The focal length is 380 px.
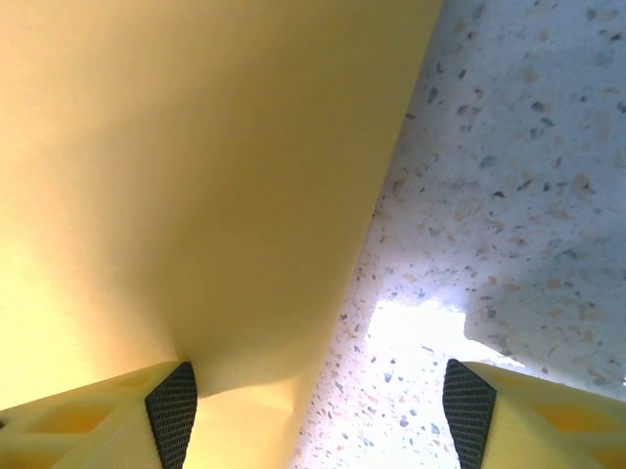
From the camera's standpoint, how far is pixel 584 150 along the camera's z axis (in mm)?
80

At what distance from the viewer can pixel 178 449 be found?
0.276 ft

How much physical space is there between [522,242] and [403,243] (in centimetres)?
2.9

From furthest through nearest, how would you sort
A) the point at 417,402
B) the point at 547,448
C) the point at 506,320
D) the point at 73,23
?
the point at 417,402, the point at 506,320, the point at 73,23, the point at 547,448

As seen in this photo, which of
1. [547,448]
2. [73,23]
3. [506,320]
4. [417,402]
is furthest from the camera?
[417,402]

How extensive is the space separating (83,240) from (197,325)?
3.5cm

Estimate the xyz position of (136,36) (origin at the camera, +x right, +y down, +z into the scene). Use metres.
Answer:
(-0.037, -0.042, 0.078)

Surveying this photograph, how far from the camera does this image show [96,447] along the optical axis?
5.5 cm

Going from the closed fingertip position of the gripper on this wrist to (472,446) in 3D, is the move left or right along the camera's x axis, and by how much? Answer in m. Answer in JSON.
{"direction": "right", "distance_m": 0.031}

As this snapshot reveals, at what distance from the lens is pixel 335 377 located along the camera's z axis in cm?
13.1

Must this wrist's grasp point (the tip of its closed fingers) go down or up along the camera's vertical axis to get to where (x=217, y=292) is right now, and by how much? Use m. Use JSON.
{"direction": "up", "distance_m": 0.021}

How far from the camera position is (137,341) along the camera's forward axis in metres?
0.10

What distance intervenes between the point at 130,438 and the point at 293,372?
0.06 metres

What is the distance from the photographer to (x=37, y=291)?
0.10 metres

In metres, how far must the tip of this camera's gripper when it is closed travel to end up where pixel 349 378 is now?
0.04

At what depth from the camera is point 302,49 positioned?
0.08 metres

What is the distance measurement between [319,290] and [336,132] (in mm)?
42

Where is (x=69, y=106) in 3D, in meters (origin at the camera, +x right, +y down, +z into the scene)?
(-0.053, -0.029, 0.082)

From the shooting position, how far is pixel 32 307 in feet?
0.32

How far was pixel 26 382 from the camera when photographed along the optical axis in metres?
0.11

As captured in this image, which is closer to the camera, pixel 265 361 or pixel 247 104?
pixel 247 104

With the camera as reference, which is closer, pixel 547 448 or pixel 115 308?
pixel 547 448

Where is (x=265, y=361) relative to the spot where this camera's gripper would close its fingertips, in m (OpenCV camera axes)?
(-0.015, 0.001, 0.017)

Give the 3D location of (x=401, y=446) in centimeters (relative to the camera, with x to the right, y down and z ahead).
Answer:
(2.9, 6.9, 12.6)

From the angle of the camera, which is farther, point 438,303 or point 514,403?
point 438,303

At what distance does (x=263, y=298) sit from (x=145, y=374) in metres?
0.03

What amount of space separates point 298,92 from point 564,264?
0.236ft
